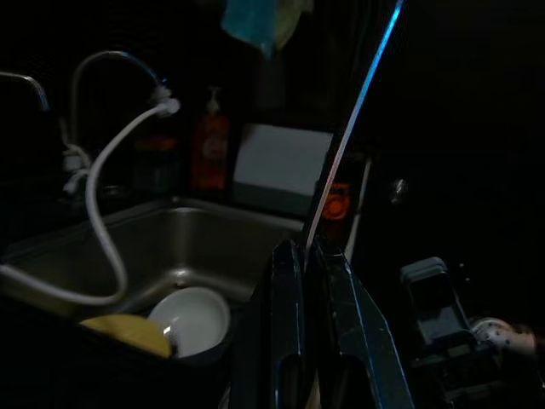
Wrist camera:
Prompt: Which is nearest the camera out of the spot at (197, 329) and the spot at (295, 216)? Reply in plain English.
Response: The nearer one is the spot at (197, 329).

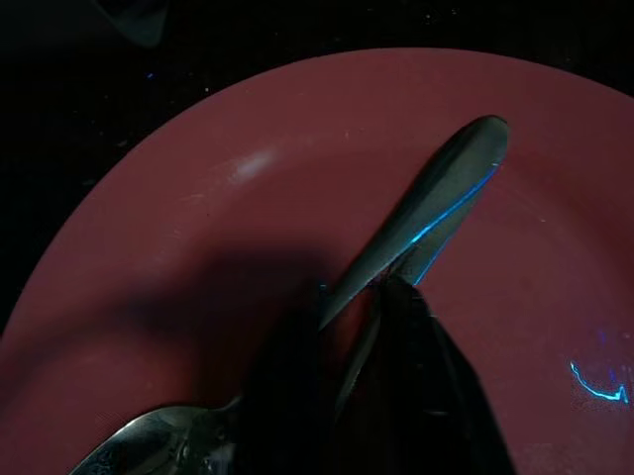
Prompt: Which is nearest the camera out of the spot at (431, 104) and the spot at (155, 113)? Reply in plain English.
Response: The nearer one is the spot at (431, 104).

